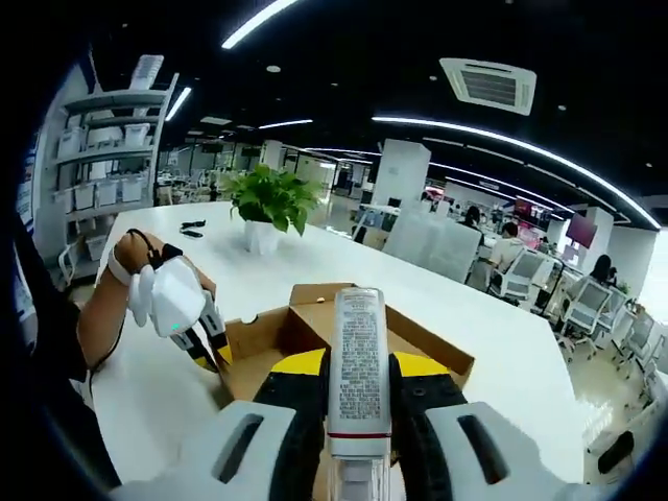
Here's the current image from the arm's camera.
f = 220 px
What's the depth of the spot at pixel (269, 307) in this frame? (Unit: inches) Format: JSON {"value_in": 19.5}
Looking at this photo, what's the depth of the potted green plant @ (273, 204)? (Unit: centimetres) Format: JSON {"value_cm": 69.2}
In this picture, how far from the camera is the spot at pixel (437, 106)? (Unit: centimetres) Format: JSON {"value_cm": 269.9}
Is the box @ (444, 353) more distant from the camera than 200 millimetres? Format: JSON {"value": true}
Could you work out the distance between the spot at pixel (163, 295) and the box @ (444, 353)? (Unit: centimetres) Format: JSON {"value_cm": 40.6}
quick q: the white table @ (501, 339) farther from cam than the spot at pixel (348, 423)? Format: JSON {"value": true}
